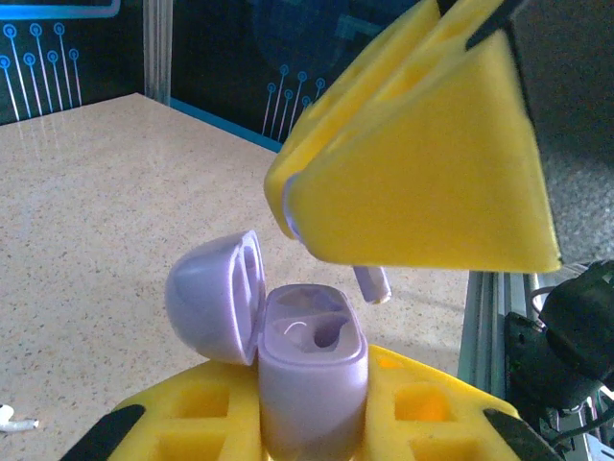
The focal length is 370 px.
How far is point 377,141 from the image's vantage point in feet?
0.178

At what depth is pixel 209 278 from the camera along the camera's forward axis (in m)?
0.062

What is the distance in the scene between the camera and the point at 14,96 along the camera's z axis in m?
0.556

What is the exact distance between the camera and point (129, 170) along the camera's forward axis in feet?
1.758

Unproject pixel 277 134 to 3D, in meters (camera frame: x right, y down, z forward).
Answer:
(-0.058, -0.188, 0.742)

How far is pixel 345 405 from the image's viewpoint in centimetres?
6.1

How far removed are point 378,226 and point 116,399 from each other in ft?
1.015

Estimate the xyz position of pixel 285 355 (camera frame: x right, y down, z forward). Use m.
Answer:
(-0.004, 0.021, 0.061)

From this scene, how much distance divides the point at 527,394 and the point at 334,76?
0.539 meters

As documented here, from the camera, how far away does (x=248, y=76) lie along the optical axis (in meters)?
0.708

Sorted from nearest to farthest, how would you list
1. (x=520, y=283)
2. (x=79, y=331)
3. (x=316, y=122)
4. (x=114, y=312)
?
(x=316, y=122) → (x=79, y=331) → (x=114, y=312) → (x=520, y=283)

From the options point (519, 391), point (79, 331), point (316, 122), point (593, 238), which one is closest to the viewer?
point (593, 238)

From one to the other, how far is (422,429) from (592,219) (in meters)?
0.040

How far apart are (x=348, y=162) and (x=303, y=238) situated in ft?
0.056

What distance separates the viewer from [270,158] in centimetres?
66.5

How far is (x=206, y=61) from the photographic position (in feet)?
2.395

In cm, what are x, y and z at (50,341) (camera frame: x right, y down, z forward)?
(-21.8, 9.4, 31.3)

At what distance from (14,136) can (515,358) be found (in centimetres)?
72.1

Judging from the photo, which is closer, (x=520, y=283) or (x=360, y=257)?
(x=360, y=257)

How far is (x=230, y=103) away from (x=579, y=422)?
725 mm

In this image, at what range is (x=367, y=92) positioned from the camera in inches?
3.28

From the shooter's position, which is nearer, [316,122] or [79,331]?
[316,122]

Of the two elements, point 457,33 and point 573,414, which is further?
point 573,414
